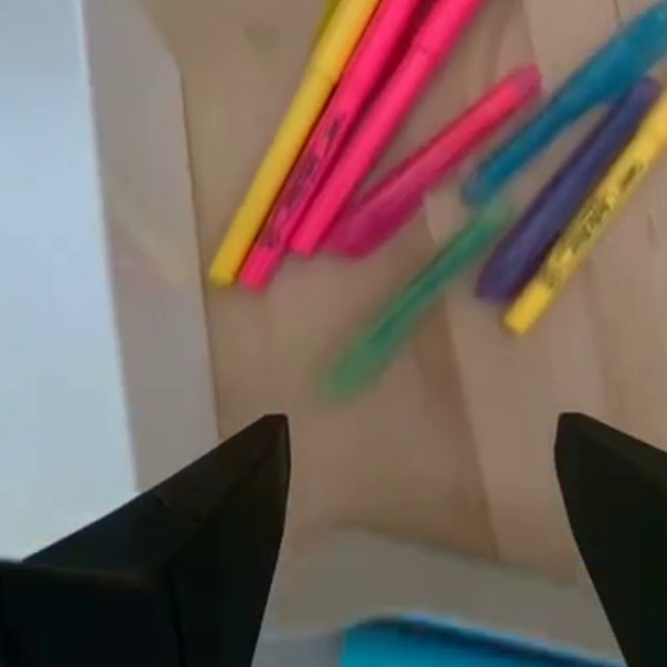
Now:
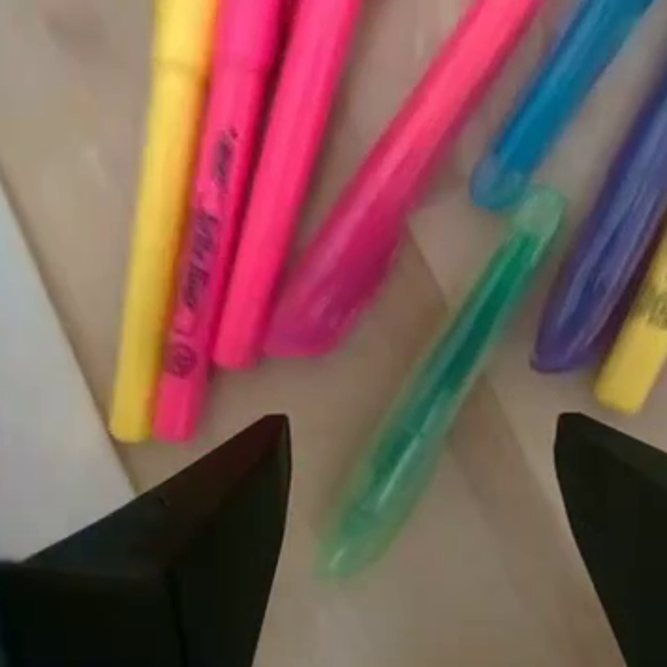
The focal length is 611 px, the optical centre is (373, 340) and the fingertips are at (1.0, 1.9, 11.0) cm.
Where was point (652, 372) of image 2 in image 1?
[537, 313]
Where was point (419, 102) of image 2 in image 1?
[446, 134]
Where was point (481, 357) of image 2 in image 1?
[446, 283]
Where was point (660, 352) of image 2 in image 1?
[544, 301]
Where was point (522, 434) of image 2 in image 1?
[455, 334]
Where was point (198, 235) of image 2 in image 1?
[305, 167]
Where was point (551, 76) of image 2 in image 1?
[518, 142]
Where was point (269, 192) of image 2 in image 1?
[355, 155]
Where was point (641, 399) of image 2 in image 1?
[528, 326]
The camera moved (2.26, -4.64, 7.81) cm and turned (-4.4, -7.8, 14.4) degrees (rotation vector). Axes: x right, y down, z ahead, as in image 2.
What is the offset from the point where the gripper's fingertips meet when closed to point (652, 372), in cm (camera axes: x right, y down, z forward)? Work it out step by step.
In image 1: (537, 313)
Lens distortion: small
With the camera's turn undone = (537, 313) rotated by (4.4, 7.8, -14.4) degrees = (612, 211)
Disparity in y = 211 − 372 = -161 px
Pixels from centre = 211 − 340 = -129 px
Depth = (focal length × move down − pixels from centre × move ahead) / disparity = (611 × (-4.64) − (-129) × 7.81) / (-161) = (-2835.04 − (-1007.49)) / (-161) = -1827.55 / (-161) = 11.4 cm
Right of the camera = (x − centre x) × depth / focal length = (652 − 373) × 11.4 / 611 = 5.2 cm
Down from the camera = (y − centre y) × depth / focal length = (372 − 340) × 11.4 / 611 = 0.6 cm
Offset = (right, down, depth) − fingertips = (5.2, 0.6, 11.4) − (1.0, 1.9, 11.0) = (4.2, -1.3, 0.4) cm
Is that point where the fingertips would close? maybe
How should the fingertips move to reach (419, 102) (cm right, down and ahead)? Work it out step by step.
In image 1: (446, 134)
Lens distortion: small
With the camera's turn undone = (446, 134) rotated by (4.4, 7.8, -14.4) degrees = (472, 53)
Disparity in x = 472 − 419 = 53 px
Pixels from centre = 472 − 373 = 99 px
Depth = (focal length × move right − pixels from centre × move ahead) / disparity = (611 × 2.26 − 99 × 7.81) / 53 = (1380.86 − 773.19) / 53 = 607.67 / 53 = 11.5 cm
Right of the camera = (x − centre x) × depth / focal length = (419 − 373) × 11.5 / 611 = 0.9 cm
Down from the camera = (y − centre y) × depth / focal length = (102 − 340) × 11.5 / 611 = -4.5 cm
Offset = (right, down, depth) − fingertips = (0.9, -4.5, 11.5) − (1.0, 1.9, 11.0) = (-0.1, -6.4, 0.5) cm
Is that point where the fingertips would close? no
